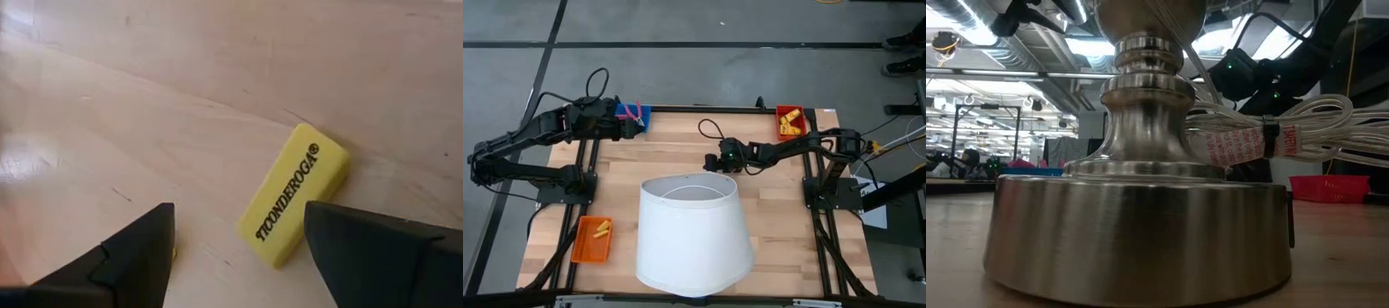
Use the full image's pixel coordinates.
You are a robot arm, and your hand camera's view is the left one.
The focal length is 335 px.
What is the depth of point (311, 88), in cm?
12.1
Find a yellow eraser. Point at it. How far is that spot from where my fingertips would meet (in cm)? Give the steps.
Where the fingertips would meet: pixel (244, 217), depth ~ 10.9 cm
Yellow eraser: pixel (293, 194), depth ~ 11.8 cm
Forward = object depth - fingertip depth = 11.8 - 10.9 = 0.9 cm
Right of the fingertips ~ 1.8 cm
Down from the fingertips ~ -0.6 cm
Total distance = sqrt(forward**2 + right**2 + down**2) = sqrt(0.9**2 + 1.8**2 + (-0.6)**2) = 2.1 cm
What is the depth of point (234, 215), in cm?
14.8
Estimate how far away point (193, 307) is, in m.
0.169
